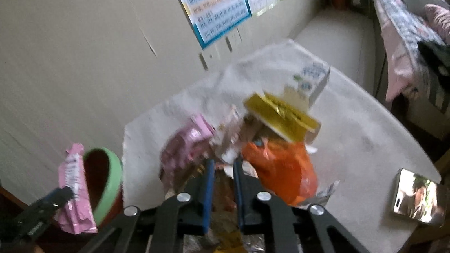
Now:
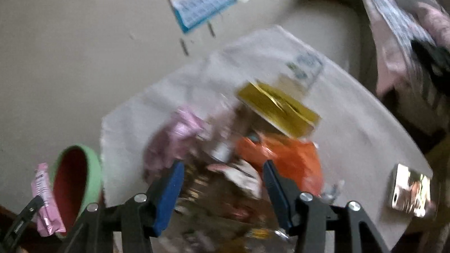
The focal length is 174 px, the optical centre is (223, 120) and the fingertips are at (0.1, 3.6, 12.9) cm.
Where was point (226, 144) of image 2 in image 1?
[234, 148]
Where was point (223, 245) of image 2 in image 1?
[223, 236]
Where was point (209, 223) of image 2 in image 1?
[213, 216]
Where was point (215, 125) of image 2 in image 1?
[225, 132]
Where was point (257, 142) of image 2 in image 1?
[260, 147]
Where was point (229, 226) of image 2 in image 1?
[229, 219]
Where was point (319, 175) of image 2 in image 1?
[314, 176]
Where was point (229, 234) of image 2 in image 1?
[230, 227]
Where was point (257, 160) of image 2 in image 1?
[259, 162]
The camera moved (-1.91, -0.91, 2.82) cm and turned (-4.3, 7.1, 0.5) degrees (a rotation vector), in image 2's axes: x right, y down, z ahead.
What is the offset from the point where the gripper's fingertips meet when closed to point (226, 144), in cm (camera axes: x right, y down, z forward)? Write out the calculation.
Same point in image 1: (234, 148)
Lens distortion: small
With the camera's turn undone = (234, 148) rotated by (4.3, -7.1, -0.5) degrees = (213, 135)
Parallax in x = 213 - 226 = -13 px
Pixels from centre = 213 - 223 = -10 px
Depth = (focal length * move right - pixels from centre * move ahead) / parallax = (174 * (-1.91) - (-10) * 2.82) / (-13) = (-332.34 - (-28.2)) / (-13) = -304.14 / (-13) = 23.4 cm
Right of the camera = (x - centre x) * depth / focal length = (226 - 223) * 23.4 / 174 = 0.4 cm
Down from the camera = (y - centre y) * depth / focal length = (144 - 120) * 23.4 / 174 = 3.2 cm
From the fingertips = (right, down, depth) - fingertips = (0.4, 3.2, 23.4) - (0.1, 3.6, 12.9) = (0.3, -0.4, 10.5) cm
Between the fingers? no
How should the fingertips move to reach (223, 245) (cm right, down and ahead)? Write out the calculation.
Same point in image 1: (223, 236)
Lens distortion: too large to triangulate
Depth by eye ≈ 15.0 cm
Right of the camera ≈ 0.0 cm
Down from the camera ≈ 13.4 cm
From the fingertips = (right, down, depth) - fingertips = (0.0, 13.4, 15.0) - (0.1, 3.6, 12.9) = (-0.1, 9.8, 2.1) cm
Between the fingers? no
